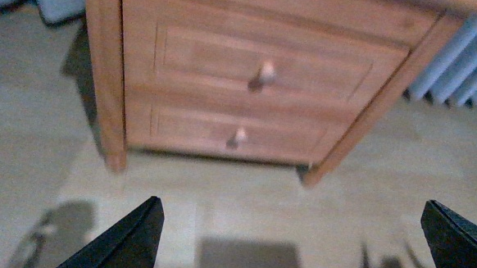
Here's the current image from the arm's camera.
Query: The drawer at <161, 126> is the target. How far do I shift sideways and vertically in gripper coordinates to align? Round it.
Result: left by 7 inches, then down by 6 inches
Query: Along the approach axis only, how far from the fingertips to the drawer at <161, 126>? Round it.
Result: approx. 15 inches
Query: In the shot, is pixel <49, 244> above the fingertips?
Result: no
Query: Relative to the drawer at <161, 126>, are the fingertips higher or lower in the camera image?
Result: lower
